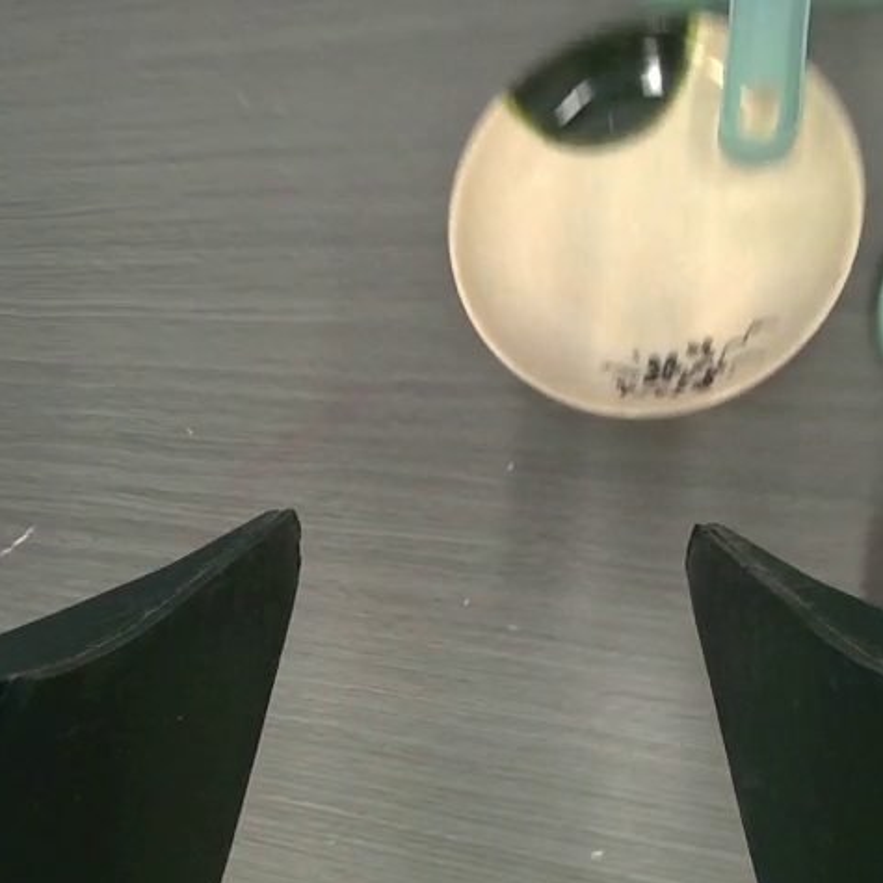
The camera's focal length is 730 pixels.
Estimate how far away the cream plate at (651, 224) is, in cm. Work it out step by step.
Real size ≈ 15.1 cm
Opposite edges: (449, 256), (863, 183)
Apparent size = √((863 − 449)² + (256 − 183)²) = 420 px
Depth = focal length × real size ÷ apparent size = 730 × 15.1 ÷ 420 = 26.2 cm
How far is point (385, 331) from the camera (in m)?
0.31
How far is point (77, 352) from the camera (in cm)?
35.6
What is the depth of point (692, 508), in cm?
27.5
